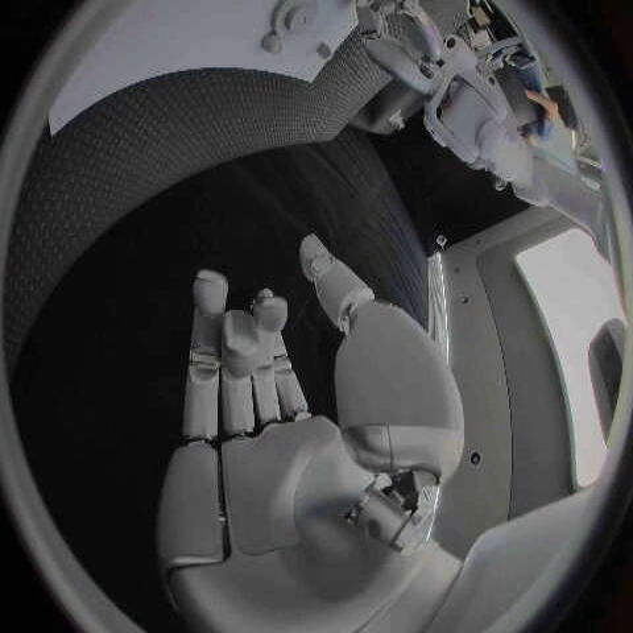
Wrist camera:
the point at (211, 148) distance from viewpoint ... 22.4 cm
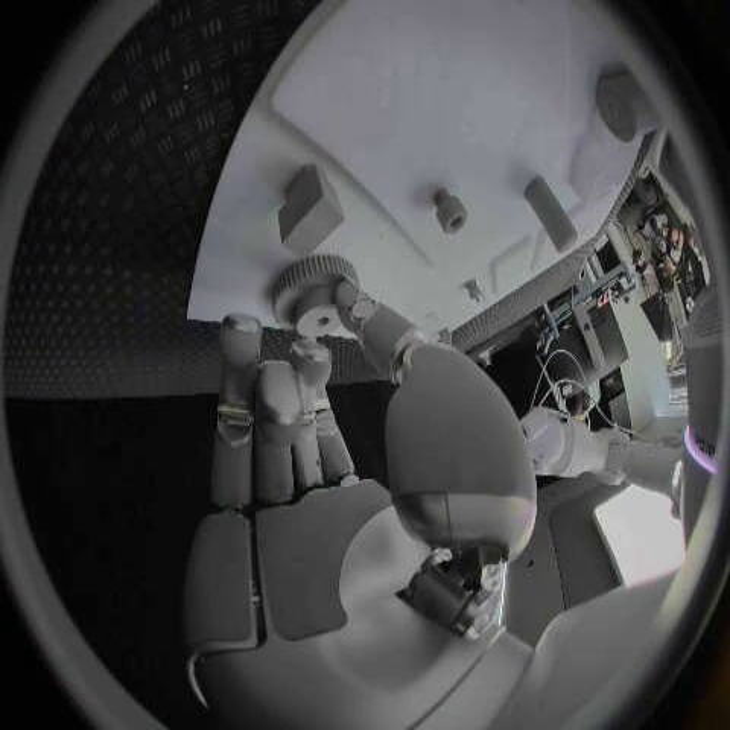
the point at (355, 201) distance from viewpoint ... 8.6 cm
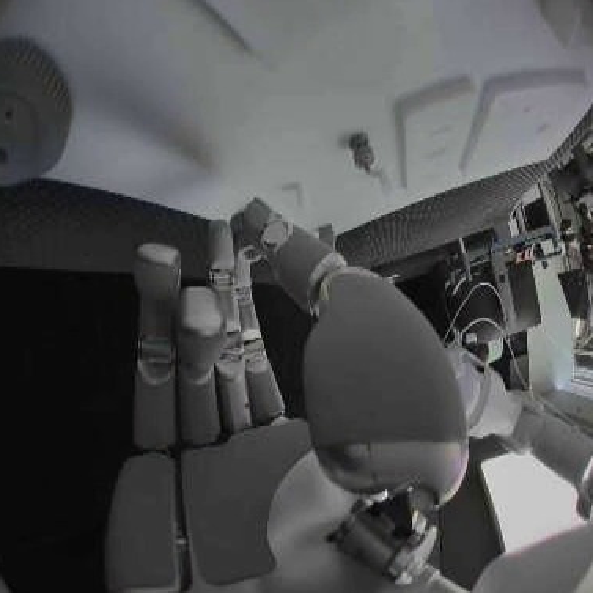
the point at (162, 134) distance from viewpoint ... 8.3 cm
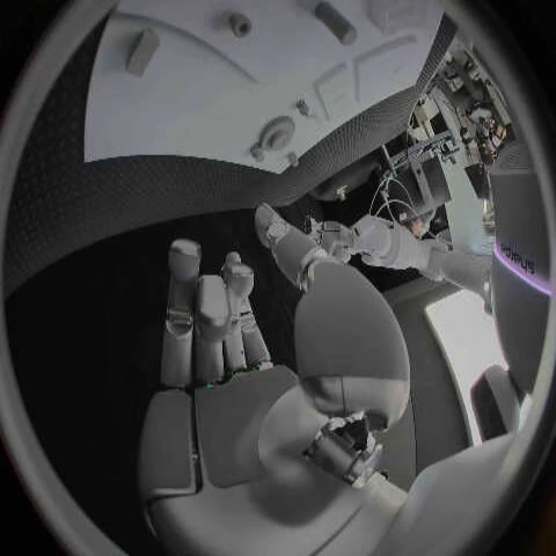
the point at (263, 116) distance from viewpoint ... 17.0 cm
